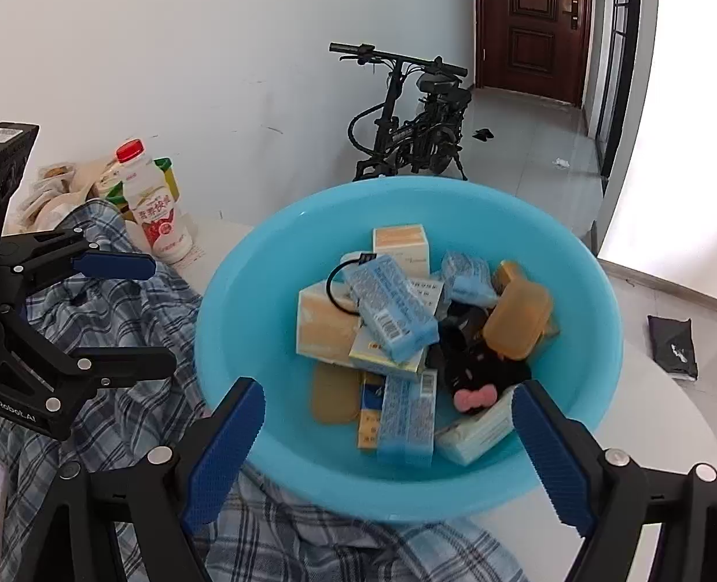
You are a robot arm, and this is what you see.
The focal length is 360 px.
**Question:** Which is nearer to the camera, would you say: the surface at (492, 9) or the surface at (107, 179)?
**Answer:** the surface at (107, 179)

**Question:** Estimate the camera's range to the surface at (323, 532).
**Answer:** 0.20 metres

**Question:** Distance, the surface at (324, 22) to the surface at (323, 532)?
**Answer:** 1.62 metres

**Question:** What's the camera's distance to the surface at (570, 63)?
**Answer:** 2.60 metres

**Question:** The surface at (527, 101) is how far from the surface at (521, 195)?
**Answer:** 2.05 metres

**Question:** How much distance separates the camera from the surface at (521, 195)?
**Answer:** 1.80 metres

